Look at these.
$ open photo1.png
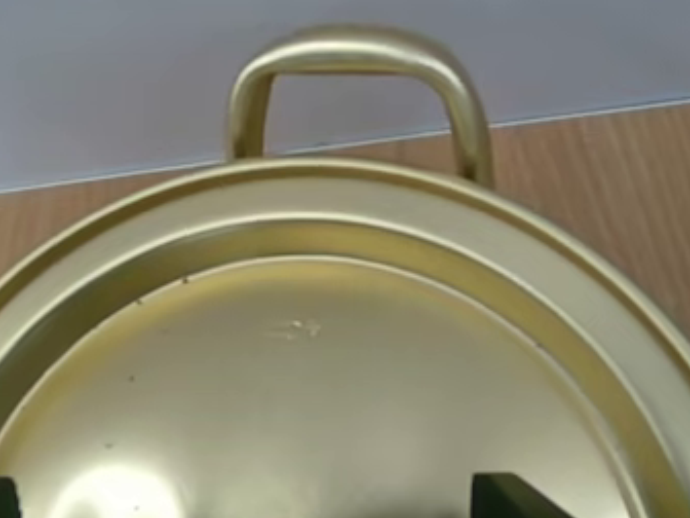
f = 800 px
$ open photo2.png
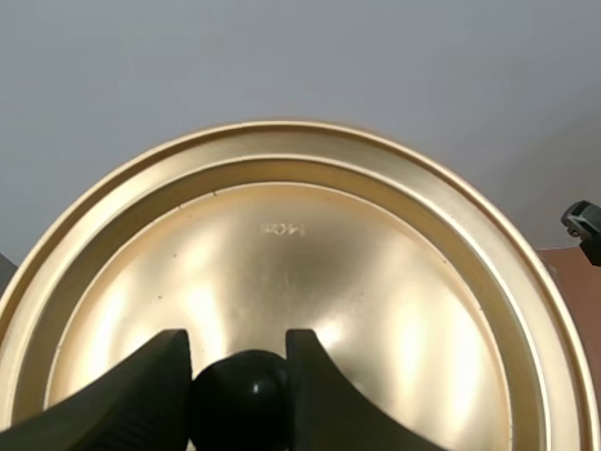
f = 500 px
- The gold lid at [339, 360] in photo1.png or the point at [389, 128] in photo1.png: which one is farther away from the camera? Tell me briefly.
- The point at [389, 128] in photo1.png sits farther back.
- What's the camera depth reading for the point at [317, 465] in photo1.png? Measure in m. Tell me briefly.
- The camera is 0.143 m from the point at [317, 465] in photo1.png.
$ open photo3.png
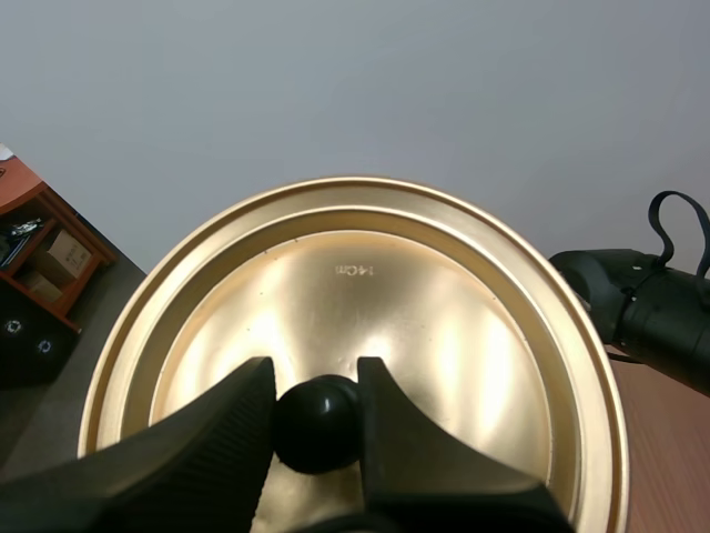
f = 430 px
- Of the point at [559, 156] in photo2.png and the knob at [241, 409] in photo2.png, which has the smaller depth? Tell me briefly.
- Closer: the knob at [241, 409] in photo2.png
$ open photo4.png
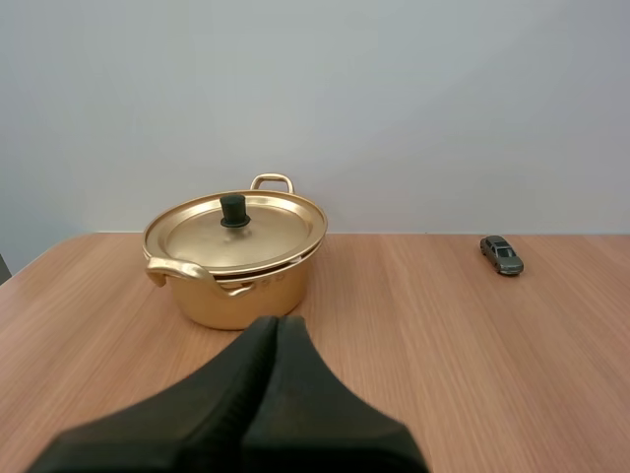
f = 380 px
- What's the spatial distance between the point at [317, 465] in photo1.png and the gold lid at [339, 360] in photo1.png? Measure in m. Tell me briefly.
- That's roughly 0.020 m.
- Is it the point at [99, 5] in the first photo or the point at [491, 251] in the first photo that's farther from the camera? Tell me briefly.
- The more distant is the point at [99, 5] in the first photo.
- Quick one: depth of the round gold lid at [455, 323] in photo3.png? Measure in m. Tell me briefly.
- Maybe 0.142 m.
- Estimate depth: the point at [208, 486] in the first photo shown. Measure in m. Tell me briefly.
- The point at [208, 486] in the first photo shown sits about 0.143 m away.
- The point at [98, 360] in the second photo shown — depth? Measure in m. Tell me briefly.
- I'd say 0.144 m.
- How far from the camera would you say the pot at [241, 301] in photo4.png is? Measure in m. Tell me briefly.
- It's roughly 0.311 m from the lens.
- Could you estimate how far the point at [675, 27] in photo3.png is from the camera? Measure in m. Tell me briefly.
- I'd estimate 0.327 m.
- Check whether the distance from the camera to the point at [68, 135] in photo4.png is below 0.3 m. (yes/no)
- No.
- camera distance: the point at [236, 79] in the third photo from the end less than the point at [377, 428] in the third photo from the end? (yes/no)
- No.
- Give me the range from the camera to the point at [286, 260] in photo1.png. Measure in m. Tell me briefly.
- About 0.159 m.
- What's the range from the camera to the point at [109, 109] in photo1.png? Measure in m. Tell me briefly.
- Looks like 0.222 m.
